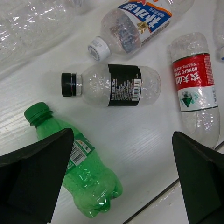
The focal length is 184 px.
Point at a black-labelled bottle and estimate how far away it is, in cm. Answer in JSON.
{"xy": [115, 85], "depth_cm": 23.3}
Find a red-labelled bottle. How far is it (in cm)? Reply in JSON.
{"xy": [194, 89], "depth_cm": 29.6}
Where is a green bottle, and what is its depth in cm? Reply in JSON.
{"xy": [85, 173], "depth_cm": 21.3}
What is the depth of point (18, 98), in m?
0.24
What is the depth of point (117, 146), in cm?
29.3
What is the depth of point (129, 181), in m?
0.30
